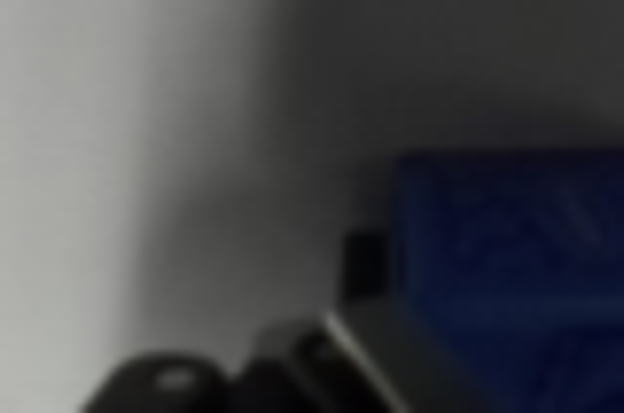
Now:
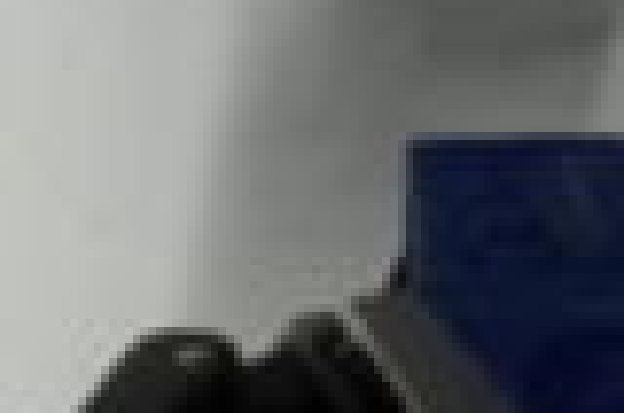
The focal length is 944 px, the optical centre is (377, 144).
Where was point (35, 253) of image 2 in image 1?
out of view
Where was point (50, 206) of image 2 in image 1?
out of view
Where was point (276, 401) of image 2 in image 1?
on the gripper
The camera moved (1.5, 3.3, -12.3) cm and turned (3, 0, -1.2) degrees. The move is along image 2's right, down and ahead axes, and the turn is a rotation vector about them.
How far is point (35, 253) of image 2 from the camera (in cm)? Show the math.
Same point in image 1: out of view, so can't triangulate
Estimated depth ≈ 31.3 cm
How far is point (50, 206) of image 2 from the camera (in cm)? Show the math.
Same point in image 1: out of view, so can't triangulate
Estimated depth ≈ 30.9 cm
